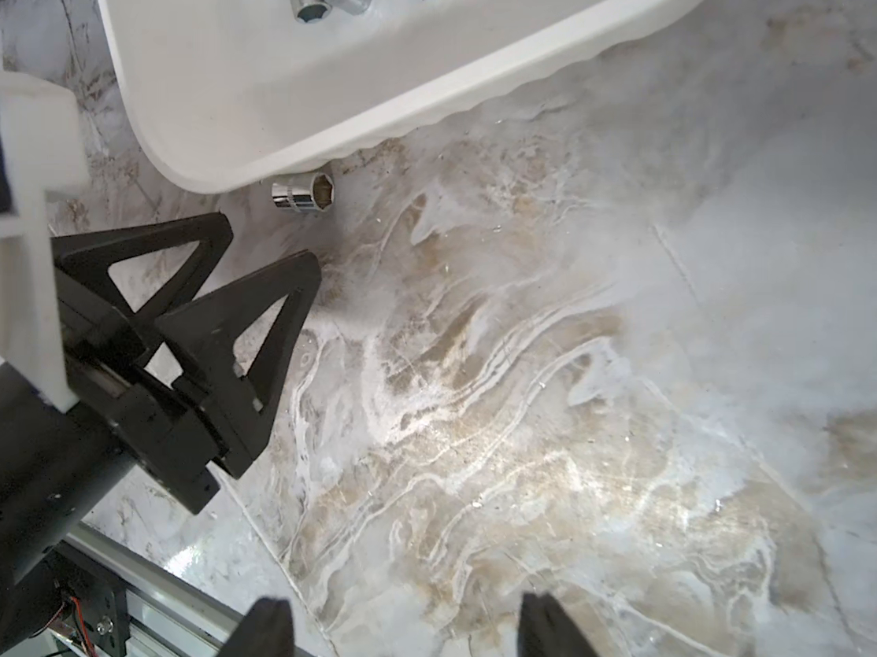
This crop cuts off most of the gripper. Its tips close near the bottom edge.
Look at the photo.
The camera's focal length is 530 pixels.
Which is closer, the white storage box at (236, 99) or the aluminium rail at (185, 604), to the gripper fingertips? The white storage box
